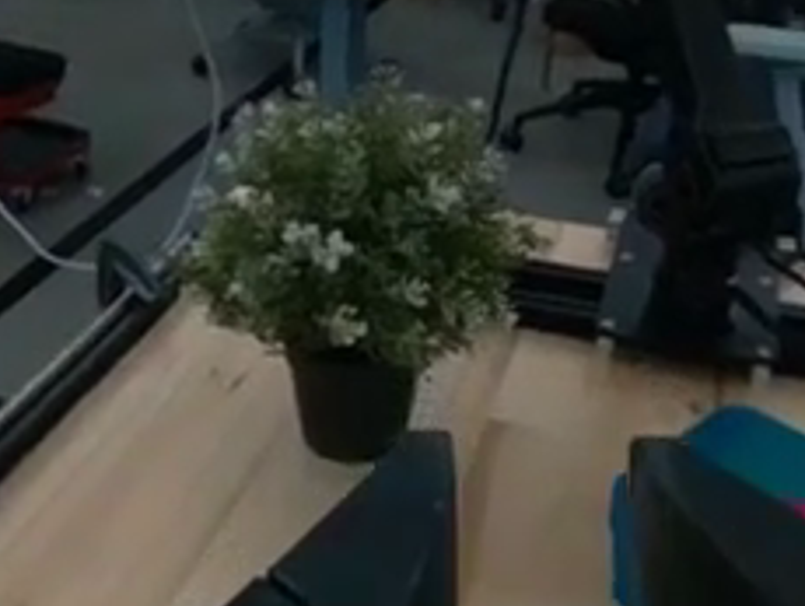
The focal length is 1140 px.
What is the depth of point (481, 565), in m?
0.605
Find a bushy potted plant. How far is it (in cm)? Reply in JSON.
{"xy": [348, 232], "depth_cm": 57.4}
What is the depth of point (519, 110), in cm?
377.1
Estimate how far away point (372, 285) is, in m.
0.578
